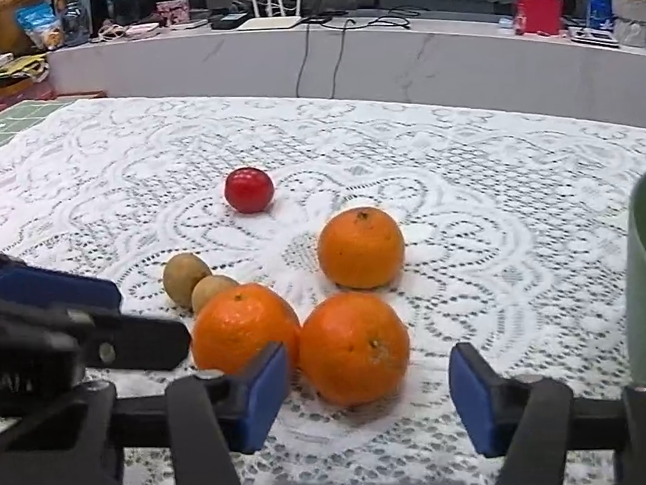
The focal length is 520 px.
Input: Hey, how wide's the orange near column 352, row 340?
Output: 0.042 m.
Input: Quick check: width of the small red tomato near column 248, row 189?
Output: 0.033 m.
